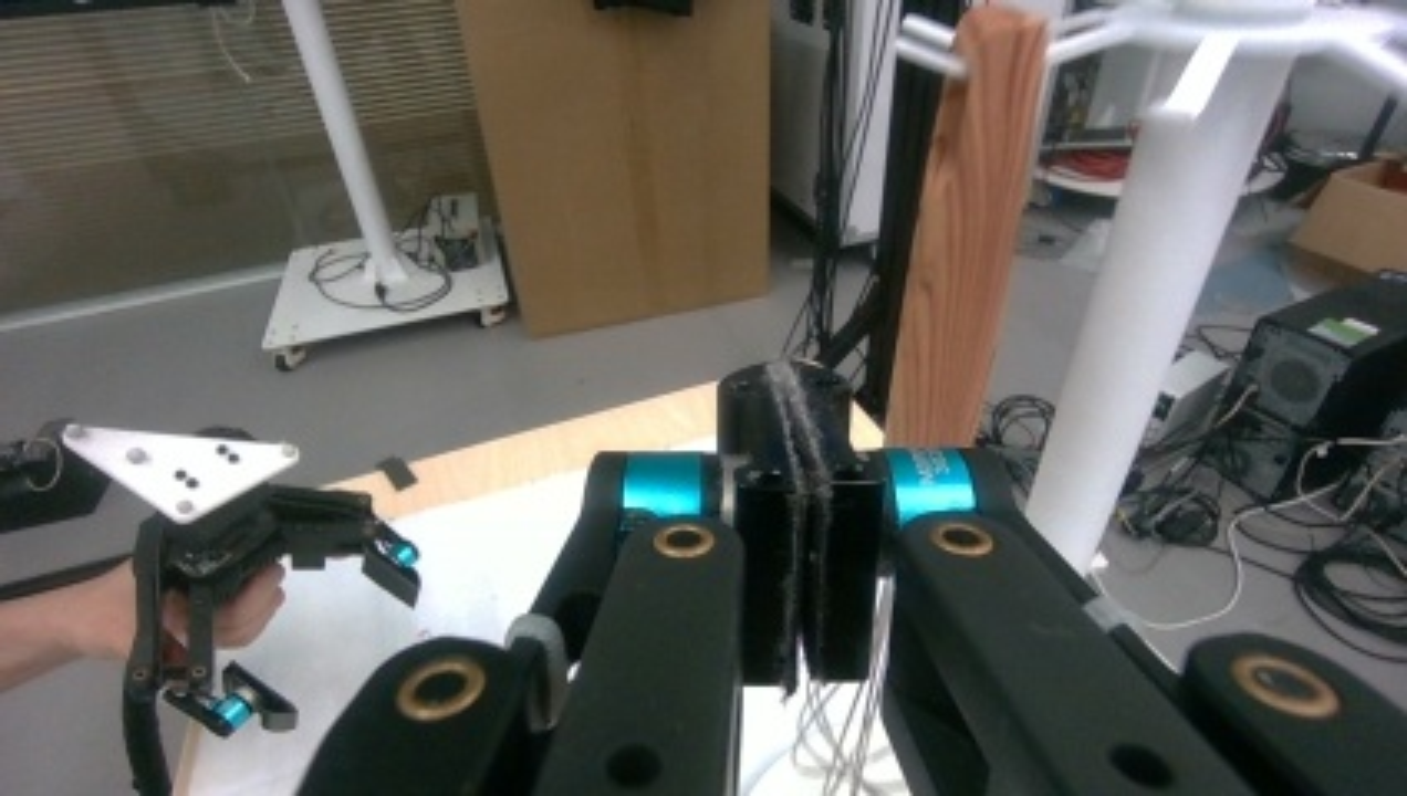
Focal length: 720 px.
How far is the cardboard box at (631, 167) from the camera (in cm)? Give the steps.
Actual size ≈ 71.5 cm
Edge pixels: (492, 167), (768, 167)
Size in the image = 768 − 492 = 276 px
Distance = focal length × actual size / size in the image = 720 × 71.5 / 276 = 186.5 cm
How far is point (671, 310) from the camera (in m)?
2.116
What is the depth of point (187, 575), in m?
0.364
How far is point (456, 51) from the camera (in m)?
2.202
